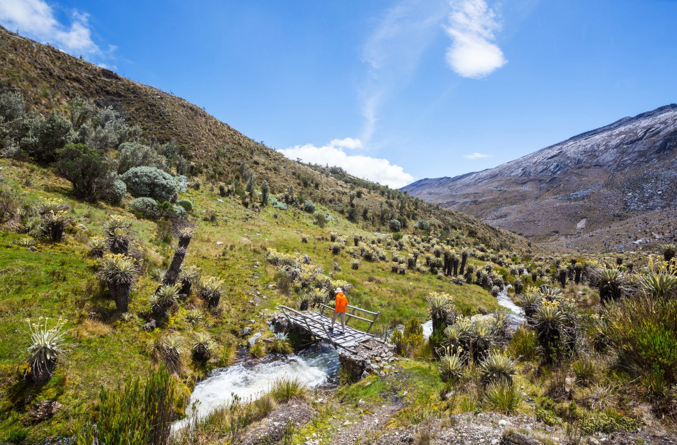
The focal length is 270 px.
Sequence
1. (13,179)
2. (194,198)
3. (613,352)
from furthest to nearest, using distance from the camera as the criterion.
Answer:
(194,198), (13,179), (613,352)

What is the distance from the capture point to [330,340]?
9.77 meters

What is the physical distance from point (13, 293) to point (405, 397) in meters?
11.4

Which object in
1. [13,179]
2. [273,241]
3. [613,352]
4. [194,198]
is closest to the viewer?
[613,352]

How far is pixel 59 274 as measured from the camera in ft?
29.5

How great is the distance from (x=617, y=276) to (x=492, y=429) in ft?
21.7

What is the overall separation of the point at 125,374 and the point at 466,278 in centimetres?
2508

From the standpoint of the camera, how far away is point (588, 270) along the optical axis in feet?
67.8

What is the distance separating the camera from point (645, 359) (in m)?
4.86

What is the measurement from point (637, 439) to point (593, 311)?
10.2 metres

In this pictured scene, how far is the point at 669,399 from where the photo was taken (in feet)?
13.5

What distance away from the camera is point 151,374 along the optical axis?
16.3 ft

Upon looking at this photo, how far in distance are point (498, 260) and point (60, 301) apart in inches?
1635

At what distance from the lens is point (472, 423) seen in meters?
5.17

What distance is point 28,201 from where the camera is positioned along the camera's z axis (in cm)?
1239

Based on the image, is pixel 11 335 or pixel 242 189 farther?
pixel 242 189

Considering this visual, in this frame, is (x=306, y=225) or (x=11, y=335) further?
(x=306, y=225)

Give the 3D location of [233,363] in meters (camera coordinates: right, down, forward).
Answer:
(-3.67, 4.90, 9.34)

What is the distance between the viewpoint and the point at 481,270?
25688mm

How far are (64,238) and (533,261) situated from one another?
47.9m

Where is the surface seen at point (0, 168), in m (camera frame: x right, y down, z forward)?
(-18.00, -2.90, 14.30)

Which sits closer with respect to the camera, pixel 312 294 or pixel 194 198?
pixel 312 294

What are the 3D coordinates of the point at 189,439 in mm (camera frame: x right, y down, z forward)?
(-3132, 4544, 5629)
